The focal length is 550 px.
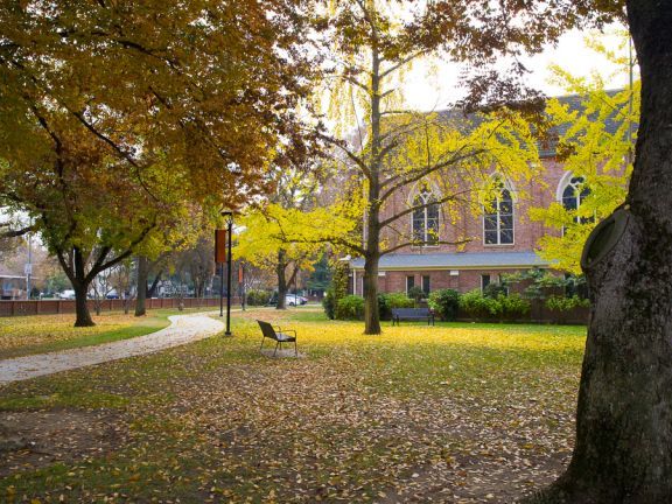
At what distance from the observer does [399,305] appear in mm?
28835

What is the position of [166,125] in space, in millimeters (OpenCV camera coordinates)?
(-3424, -2552, 11040)

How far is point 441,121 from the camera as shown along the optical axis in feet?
63.2

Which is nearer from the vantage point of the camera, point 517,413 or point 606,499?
point 606,499

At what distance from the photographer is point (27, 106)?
10886 mm

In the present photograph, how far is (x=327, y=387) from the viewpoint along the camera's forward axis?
9.44 m

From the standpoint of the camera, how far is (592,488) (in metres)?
3.83

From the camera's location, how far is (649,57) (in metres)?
3.99

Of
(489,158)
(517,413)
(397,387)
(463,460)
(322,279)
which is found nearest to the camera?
(463,460)

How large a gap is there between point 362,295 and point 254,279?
1356 inches

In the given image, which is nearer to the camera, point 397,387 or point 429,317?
point 397,387

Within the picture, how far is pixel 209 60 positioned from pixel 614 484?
885 centimetres

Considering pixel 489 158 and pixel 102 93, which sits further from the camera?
pixel 489 158

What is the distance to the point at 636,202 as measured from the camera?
12.8 feet

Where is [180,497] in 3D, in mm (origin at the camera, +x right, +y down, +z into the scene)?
(-1307, 2062, 4595)

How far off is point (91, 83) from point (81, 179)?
374 inches

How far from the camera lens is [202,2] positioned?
8964 millimetres

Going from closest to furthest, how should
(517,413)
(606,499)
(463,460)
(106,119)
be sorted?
(606,499)
(463,460)
(517,413)
(106,119)

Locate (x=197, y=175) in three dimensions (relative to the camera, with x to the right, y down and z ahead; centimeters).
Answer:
(-293, -162, 1161)

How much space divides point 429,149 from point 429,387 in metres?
11.0

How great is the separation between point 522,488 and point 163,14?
29.1ft

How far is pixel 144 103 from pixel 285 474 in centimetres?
895

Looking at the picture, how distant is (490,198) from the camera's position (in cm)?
1943
